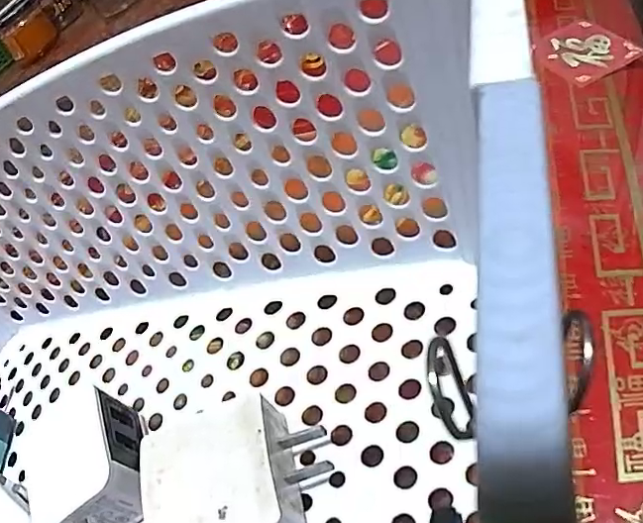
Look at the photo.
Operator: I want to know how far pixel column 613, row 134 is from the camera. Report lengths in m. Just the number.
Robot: 0.250
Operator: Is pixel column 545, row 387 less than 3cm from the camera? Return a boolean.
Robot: False
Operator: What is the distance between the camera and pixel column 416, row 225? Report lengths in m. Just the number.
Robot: 0.221
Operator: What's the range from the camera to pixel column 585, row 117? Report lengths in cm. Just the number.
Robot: 26.2
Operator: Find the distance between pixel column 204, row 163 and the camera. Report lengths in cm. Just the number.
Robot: 21.2
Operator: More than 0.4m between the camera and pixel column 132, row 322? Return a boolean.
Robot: False
